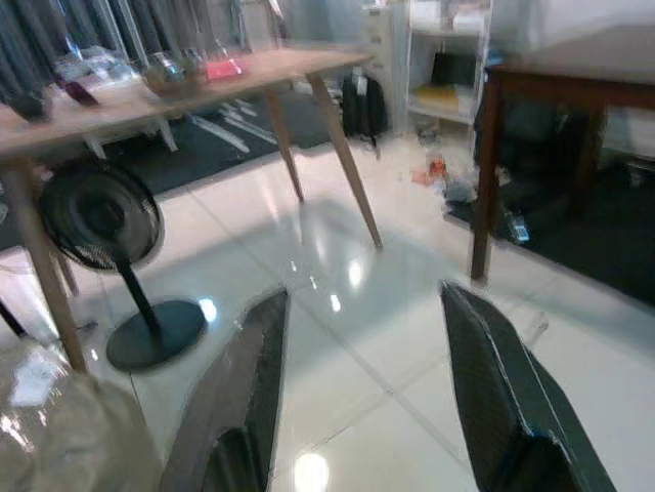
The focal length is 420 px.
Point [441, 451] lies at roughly 89.4 cm from the camera.
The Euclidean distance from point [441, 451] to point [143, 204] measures 92.5 cm.
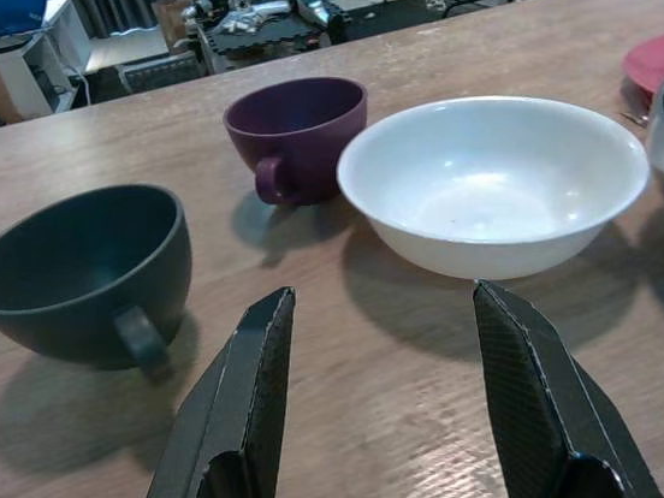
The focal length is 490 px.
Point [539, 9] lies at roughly 63.5 cm from the camera.
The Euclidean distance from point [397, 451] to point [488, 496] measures 3.5 cm.
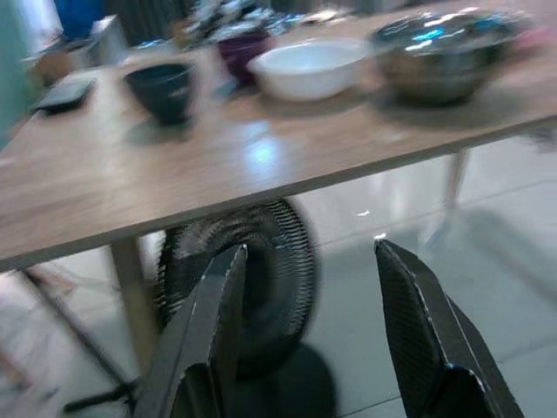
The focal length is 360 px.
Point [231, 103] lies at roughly 49.1 cm from the camera.
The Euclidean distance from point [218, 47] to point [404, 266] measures 51.5 cm.
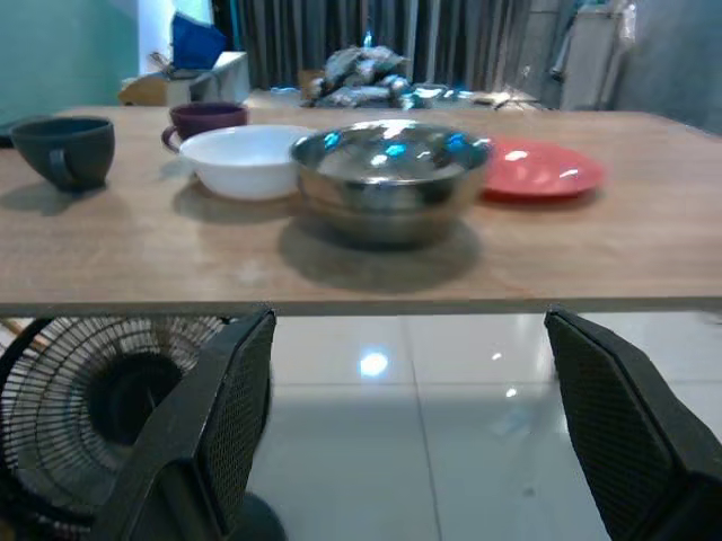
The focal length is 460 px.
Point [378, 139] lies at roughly 41.3 cm from the camera.
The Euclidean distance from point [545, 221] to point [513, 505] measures 70.4 cm.
